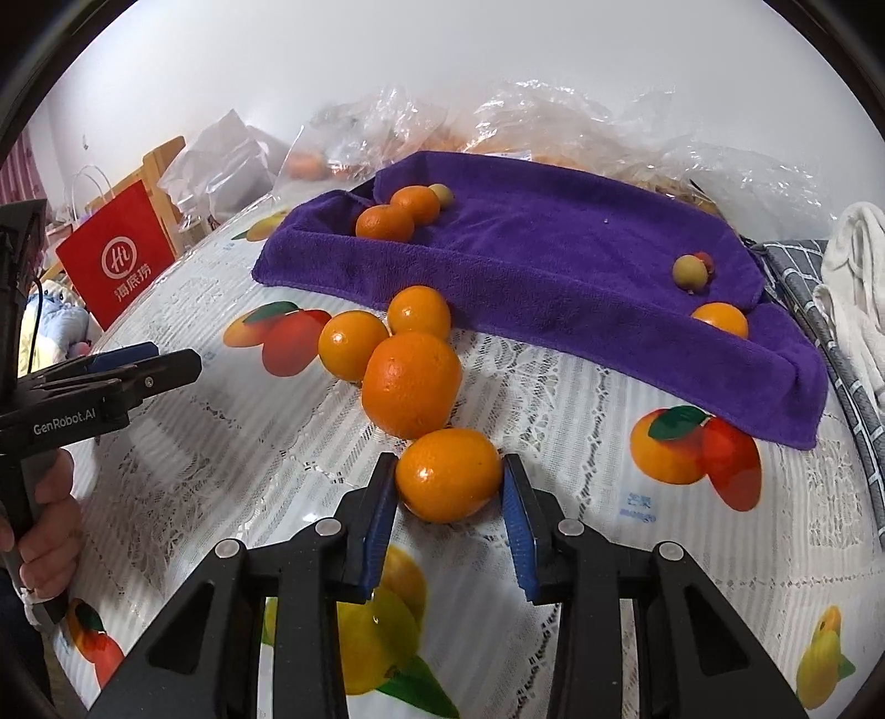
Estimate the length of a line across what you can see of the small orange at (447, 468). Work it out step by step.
Physical size: about 3.1 cm
Opposite edges: (438, 429), (461, 520)
Size in the image = sqrt((461 - 438)^2 + (520 - 429)^2) = 94 px
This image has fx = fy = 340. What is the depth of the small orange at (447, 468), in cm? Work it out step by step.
Depth = focal length * physical size / size in the image = 340 * 3.1 / 94 = 11.2 cm
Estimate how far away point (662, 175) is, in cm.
26.0
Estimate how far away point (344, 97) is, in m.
0.386
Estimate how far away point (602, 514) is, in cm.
11.5
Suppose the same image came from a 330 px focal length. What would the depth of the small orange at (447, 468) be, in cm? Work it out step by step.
Depth = focal length * physical size / size in the image = 330 * 3.1 / 94 = 10.9 cm
